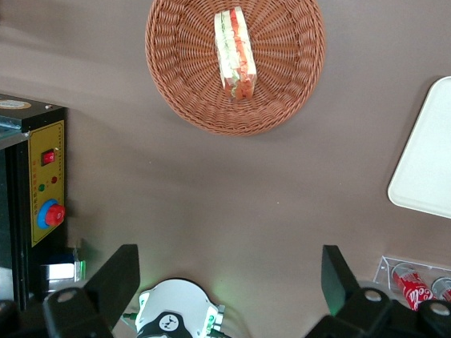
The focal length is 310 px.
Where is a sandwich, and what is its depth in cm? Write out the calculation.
Location: (235, 53)
Endpoints: (227, 9), (242, 98)
Size in the image = √((242 - 227)² + (98 - 9)²) = 90 px
Physical size ≈ 14.5 cm
Distance = focal length × physical size / size in the image = 310 × 14.5 / 90 = 49.9 cm
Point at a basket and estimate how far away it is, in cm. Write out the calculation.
Location: (183, 74)
Endpoints: (145, 44), (324, 44)
Size in the image = 324 - 145 = 179 px
Physical size ≈ 29.3 cm
Distance = focal length × physical size / size in the image = 310 × 29.3 / 179 = 50.7 cm
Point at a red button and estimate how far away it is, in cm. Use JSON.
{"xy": [48, 158], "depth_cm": 57.6}
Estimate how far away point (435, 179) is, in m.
0.62
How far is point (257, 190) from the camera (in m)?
0.65
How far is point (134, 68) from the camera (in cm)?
57.7
